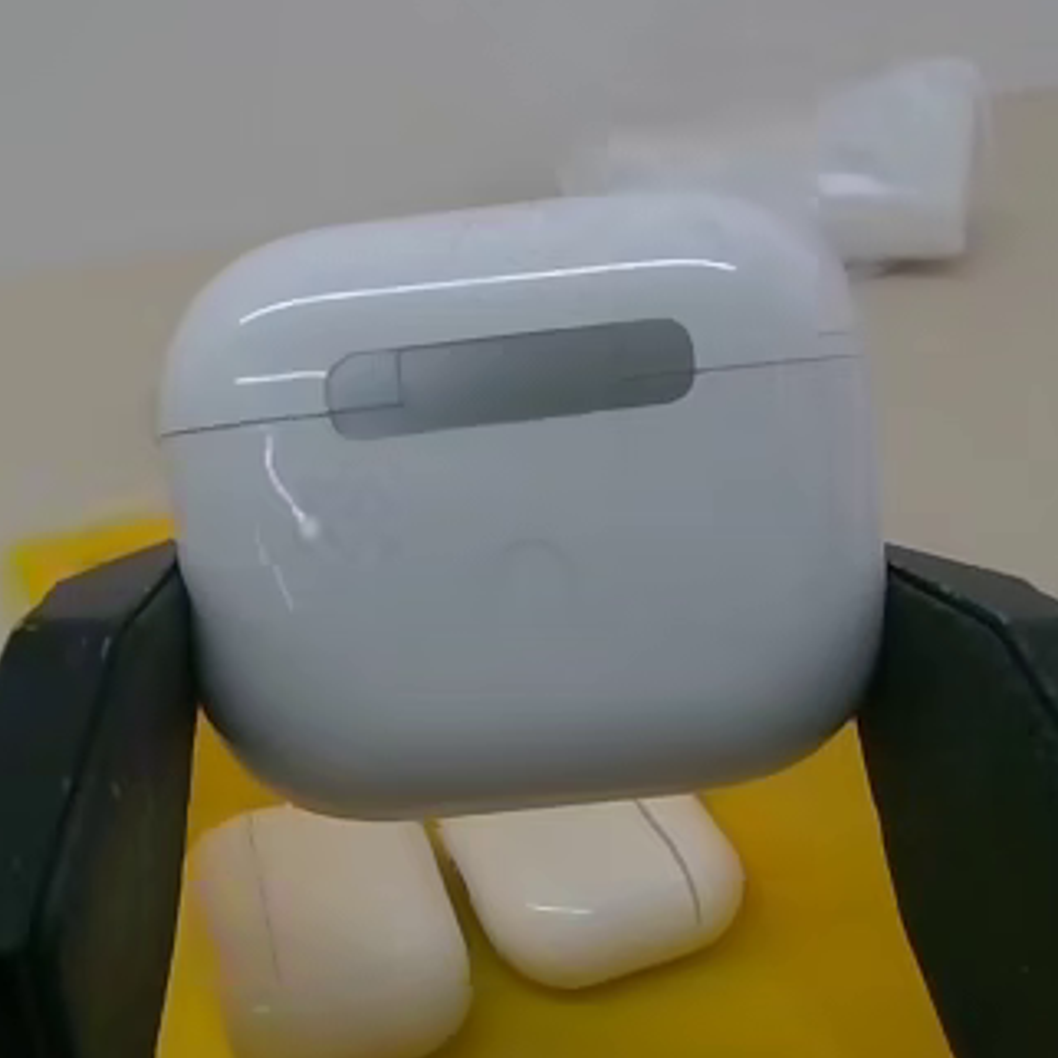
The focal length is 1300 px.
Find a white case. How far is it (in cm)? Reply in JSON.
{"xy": [524, 504], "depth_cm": 8.8}
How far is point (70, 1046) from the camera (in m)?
0.064
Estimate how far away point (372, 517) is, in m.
0.088
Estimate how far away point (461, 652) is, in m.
0.089
